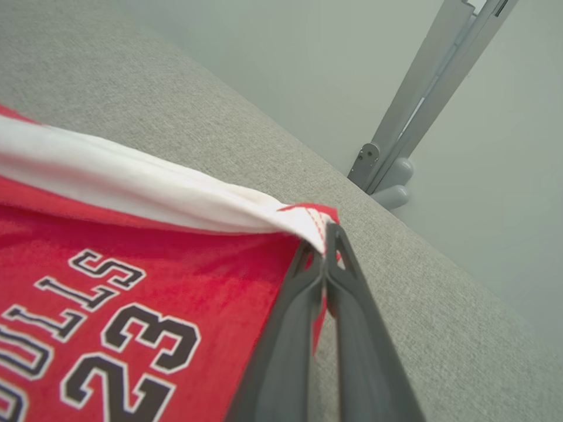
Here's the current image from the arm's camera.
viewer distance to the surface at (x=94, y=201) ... 16.0 centimeters
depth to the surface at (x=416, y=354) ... 15.8 centimeters
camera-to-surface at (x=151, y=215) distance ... 16.1 centimeters
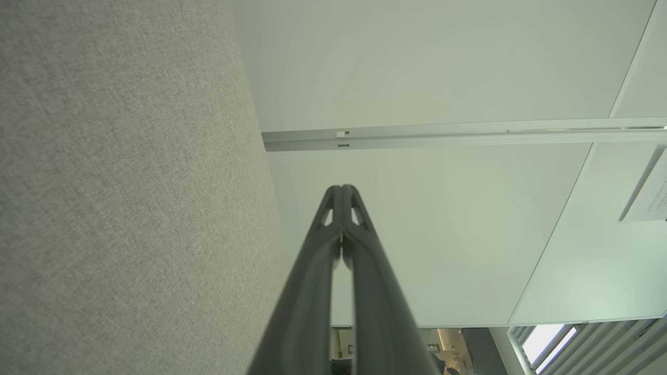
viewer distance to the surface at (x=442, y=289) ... 100.2 centimeters
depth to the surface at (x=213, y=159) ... 25.3 centimeters
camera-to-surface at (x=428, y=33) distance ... 58.0 centimeters
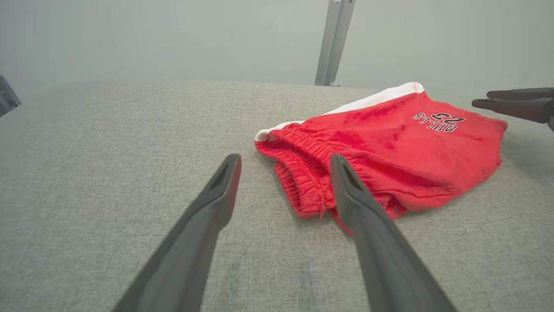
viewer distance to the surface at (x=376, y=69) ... 67.6 centimeters
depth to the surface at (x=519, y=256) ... 16.9 centimeters
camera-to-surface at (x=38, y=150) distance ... 22.4 centimeters
